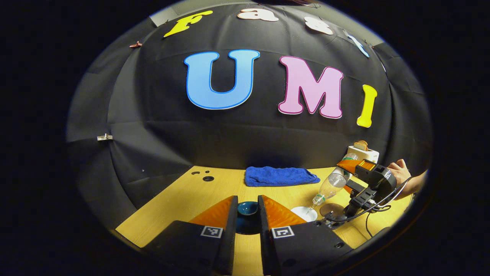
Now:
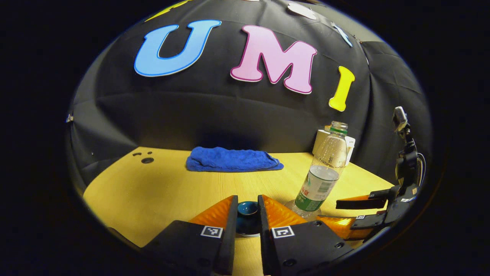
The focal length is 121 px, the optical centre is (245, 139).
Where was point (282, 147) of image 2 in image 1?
[319, 164]
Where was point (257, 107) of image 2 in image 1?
[299, 134]
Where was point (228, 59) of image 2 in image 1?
[274, 94]
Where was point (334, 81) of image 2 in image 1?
[360, 101]
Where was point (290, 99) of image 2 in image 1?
[325, 124]
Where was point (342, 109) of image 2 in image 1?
[368, 126]
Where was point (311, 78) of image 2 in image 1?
[341, 102]
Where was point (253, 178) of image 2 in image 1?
[298, 191]
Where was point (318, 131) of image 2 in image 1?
[348, 147]
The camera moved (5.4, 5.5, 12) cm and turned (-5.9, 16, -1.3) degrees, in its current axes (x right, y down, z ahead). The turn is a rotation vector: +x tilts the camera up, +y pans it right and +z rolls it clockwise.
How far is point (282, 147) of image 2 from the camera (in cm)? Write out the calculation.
In image 1: (319, 164)
Lens distortion: too large to triangulate
Depth ≈ 54.9 cm
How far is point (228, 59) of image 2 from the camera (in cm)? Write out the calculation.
In image 1: (274, 94)
Lens distortion: too large to triangulate
Depth ≈ 32.1 cm
